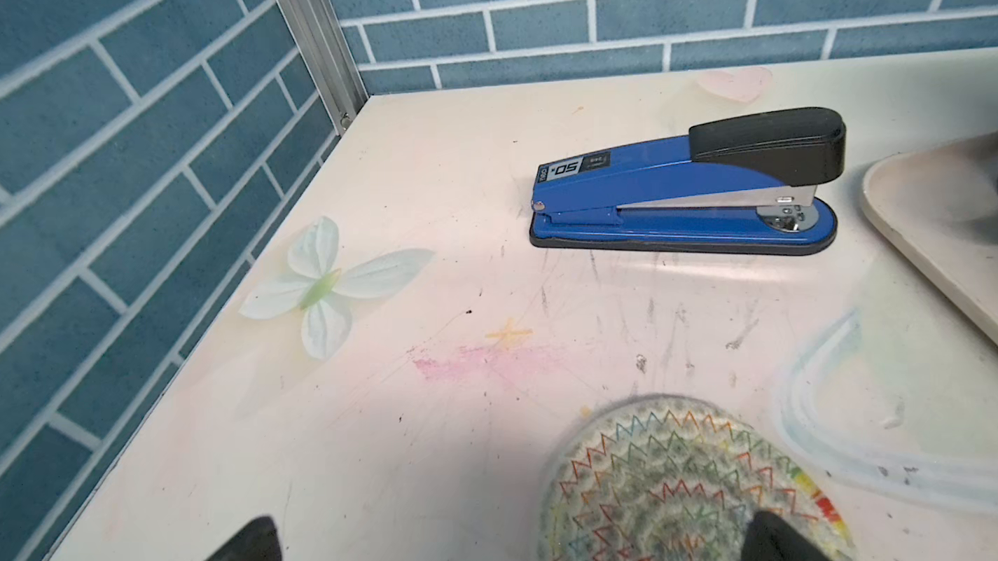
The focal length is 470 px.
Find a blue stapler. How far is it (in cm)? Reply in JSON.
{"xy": [716, 189], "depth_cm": 22.7}
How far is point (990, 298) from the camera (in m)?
0.21
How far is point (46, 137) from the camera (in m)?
0.28
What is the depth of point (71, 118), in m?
0.29
